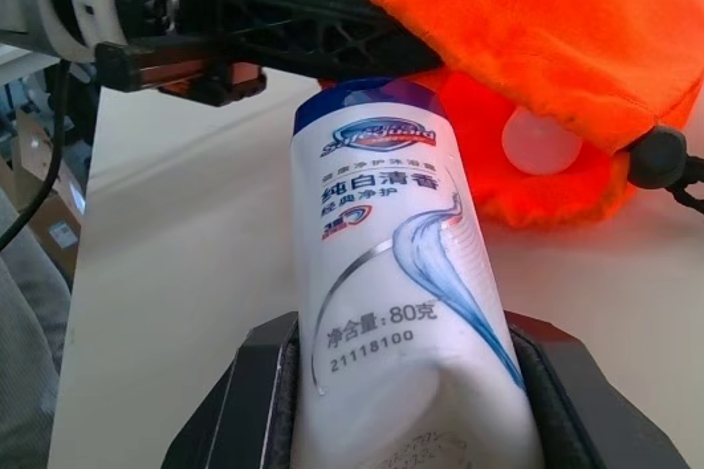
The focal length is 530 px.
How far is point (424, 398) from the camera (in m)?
0.062
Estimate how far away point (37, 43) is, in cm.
18.9
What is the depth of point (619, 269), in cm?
13.4
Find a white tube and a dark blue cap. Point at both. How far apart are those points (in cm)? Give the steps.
White tube: pixel (414, 425), depth ≈ 6.3 cm
Dark blue cap: pixel (373, 89), depth ≈ 11.0 cm
Difference across the image ≈ 6.0 cm
Depth difference = 11.0 - 6.3 = 4.7 cm
Distance = √(difference across the image² + depth difference²) = √(6.0² + 4.7²) = 7.6 cm
